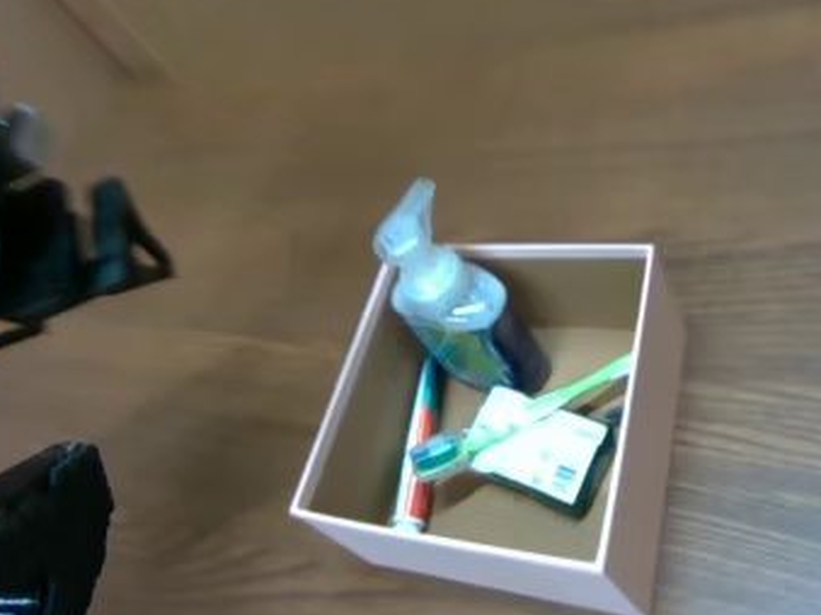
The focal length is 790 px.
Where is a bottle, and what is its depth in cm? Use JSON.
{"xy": [451, 294], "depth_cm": 48.4}
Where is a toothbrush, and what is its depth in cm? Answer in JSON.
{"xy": [444, 456], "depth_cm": 49.9}
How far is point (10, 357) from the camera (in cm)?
82.5
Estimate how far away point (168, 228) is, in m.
0.862
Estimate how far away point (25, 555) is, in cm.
8.0
